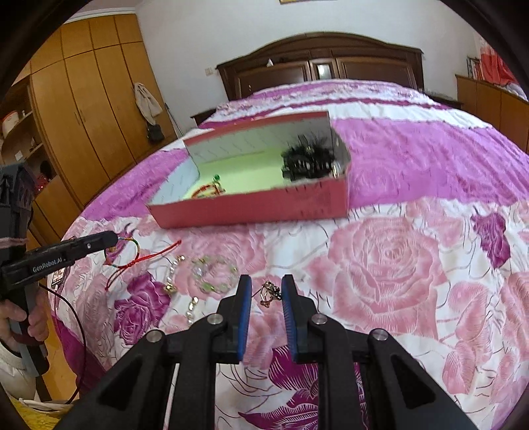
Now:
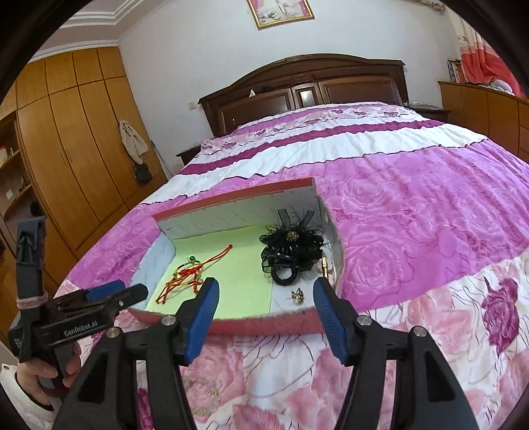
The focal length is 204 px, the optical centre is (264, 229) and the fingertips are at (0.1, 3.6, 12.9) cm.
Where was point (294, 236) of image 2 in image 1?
[311, 151]
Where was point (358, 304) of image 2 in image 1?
[364, 200]
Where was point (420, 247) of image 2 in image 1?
[415, 173]
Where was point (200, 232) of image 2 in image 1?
[226, 156]
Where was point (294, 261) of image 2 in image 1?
[310, 172]
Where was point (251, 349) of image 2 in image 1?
[271, 231]
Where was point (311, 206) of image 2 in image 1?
[325, 135]
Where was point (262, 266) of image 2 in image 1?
[282, 173]
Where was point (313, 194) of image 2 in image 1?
[327, 125]
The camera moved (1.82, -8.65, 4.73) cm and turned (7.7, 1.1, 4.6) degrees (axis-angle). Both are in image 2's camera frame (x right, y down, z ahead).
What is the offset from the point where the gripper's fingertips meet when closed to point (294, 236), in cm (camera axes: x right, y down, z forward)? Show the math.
Same point in image 1: (311, 151)
Lens distortion: too large to triangulate
Depth by eye ≈ 23.0 cm
Right of the camera = (x − centre x) × depth / focal length = (294 − 264) × 23.0 / 204 = 3.4 cm
Down from the camera = (y − centre y) × depth / focal length = (236 − 229) × 23.0 / 204 = 0.8 cm
From the fingertips = (right, down, depth) − fingertips = (3.4, 0.8, 23.0) − (0.1, 3.6, 12.9) = (3.3, -2.8, 10.1) cm
If I closed now, would that point be between the fingertips? no
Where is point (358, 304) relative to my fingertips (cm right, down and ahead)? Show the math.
Same point in image 1: (364, 200)
Lens distortion: too large to triangulate
Depth by eye ≈ 17.5 cm
Right of the camera ≈ 9.2 cm
Down from the camera ≈ 7.3 cm
From the fingertips = (right, down, depth) − fingertips = (9.2, 7.3, 17.5) − (0.1, 3.6, 12.9) = (9.1, 3.7, 4.6) cm
If I closed now, would that point be between the fingertips? no
